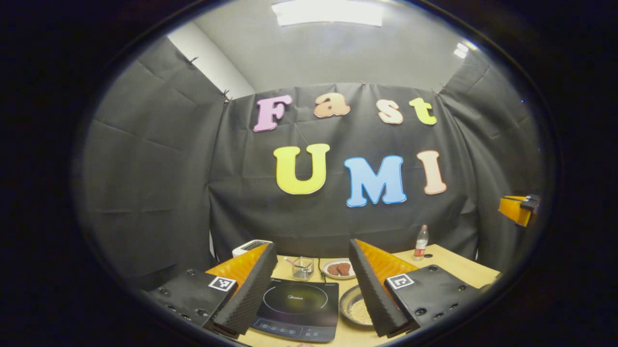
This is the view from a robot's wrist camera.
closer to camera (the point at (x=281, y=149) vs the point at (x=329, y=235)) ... The point at (x=329, y=235).
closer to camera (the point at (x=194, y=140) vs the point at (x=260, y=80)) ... The point at (x=194, y=140).
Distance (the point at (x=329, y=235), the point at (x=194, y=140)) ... 114.8 centimetres.
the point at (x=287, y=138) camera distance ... 100.3 centimetres.
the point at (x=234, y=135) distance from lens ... 107.1 centimetres.
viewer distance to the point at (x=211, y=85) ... 93.9 centimetres.
